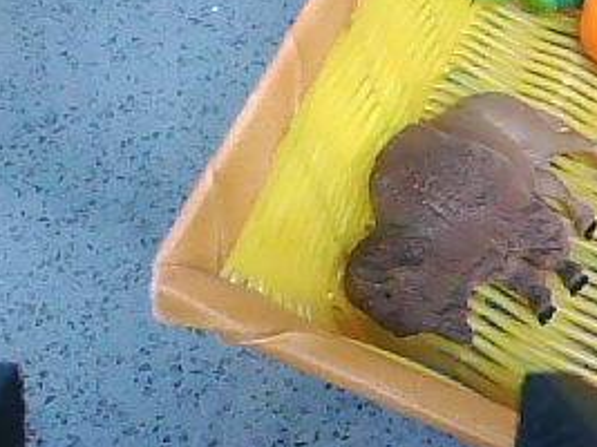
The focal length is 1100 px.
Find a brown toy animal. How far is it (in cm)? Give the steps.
Location: (466, 191)
Edges: (372, 180), (584, 270)
Span in pixels = √((584 - 372)² + (270 - 180)²) = 230 px
Actual span ≈ 5.8 cm
Depth = focal length × actual span / span in pixels = 1100 × 5.8 / 230 = 27.7 cm
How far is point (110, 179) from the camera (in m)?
0.333
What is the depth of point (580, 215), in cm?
30.6
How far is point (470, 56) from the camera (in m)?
0.347
